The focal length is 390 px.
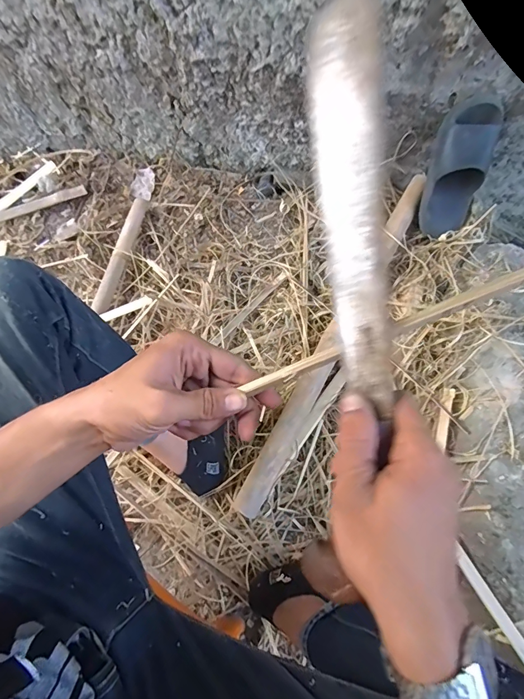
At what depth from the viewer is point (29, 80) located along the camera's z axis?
0.874 m

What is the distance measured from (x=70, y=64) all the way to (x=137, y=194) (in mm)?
283

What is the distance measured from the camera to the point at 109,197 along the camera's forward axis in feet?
3.228

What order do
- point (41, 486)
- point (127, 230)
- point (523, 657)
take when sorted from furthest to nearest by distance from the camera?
point (127, 230) → point (523, 657) → point (41, 486)

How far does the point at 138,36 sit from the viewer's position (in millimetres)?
759

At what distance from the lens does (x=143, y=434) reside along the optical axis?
0.881 feet

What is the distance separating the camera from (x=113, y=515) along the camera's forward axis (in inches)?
19.26

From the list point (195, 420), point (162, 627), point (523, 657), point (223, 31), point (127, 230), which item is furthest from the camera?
point (127, 230)

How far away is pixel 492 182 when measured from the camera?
0.989 m

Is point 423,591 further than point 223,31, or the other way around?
point 223,31

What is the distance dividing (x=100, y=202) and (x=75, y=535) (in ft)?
2.676

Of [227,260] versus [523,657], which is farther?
[227,260]

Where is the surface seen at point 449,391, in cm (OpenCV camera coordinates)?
(37.2, 8.2, 76.2)

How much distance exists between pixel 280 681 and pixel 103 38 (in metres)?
1.079

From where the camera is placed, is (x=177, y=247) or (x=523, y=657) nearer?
(x=523, y=657)

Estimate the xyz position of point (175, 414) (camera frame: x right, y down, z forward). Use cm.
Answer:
(-5.9, 4.4, 26.2)

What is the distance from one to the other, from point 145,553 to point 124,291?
1.843 ft

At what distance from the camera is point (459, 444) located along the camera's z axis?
0.729 meters

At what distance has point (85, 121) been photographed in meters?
0.953

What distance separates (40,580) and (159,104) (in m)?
0.935

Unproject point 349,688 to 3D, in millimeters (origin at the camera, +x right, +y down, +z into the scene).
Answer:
(78, 302, 344)

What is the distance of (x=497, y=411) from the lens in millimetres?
722

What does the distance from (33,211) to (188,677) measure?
1.032 metres
